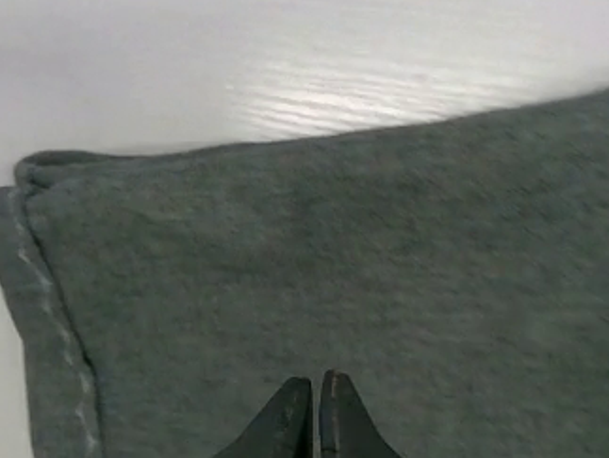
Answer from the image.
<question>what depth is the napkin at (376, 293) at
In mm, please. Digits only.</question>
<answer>242</answer>
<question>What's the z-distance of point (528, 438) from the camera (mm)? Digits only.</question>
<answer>224</answer>
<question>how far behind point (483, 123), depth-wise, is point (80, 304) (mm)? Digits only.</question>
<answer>64</answer>
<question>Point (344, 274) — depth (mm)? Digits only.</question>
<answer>245</answer>
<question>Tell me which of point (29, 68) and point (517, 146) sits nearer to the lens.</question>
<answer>point (517, 146)</answer>
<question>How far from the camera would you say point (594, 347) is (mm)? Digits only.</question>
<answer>217</answer>
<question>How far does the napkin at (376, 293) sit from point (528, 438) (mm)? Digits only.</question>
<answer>66</answer>
